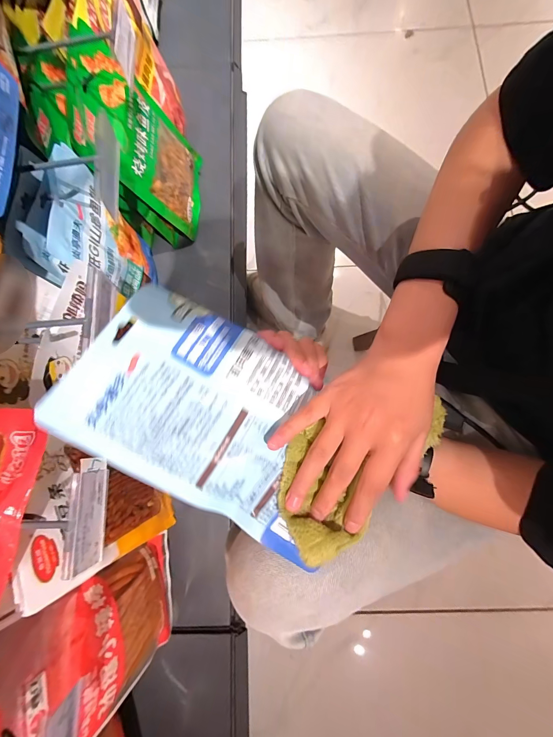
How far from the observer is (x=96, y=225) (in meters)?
0.438

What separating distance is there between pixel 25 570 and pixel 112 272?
14.61 inches

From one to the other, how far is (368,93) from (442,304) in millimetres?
1157

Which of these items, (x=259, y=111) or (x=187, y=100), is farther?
(x=259, y=111)

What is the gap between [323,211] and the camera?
1.349ft

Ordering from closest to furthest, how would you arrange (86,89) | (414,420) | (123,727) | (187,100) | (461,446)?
1. (414,420)
2. (461,446)
3. (86,89)
4. (123,727)
5. (187,100)

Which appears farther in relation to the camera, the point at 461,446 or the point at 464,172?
the point at 461,446

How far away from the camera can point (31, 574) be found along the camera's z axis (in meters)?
0.301

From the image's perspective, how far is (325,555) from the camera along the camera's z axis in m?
0.213

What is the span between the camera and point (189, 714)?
49.9 cm

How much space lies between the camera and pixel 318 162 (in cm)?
37.6

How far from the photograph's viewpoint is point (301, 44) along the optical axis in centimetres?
92.4

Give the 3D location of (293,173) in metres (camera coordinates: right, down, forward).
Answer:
(0.021, -0.245, 0.391)

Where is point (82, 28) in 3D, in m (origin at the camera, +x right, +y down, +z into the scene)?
(-0.263, -0.462, 0.423)

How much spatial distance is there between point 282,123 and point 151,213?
29.8 centimetres

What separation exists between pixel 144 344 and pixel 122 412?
4.9 cm

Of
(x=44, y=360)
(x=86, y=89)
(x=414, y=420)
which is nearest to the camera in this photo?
(x=414, y=420)

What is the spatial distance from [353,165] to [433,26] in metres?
1.065

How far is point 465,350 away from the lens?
34.6 cm

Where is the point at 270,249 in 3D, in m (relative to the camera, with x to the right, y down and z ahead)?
(-0.009, -0.203, 0.530)

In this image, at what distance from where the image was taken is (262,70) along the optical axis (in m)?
0.971

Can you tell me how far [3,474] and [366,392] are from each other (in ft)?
0.971
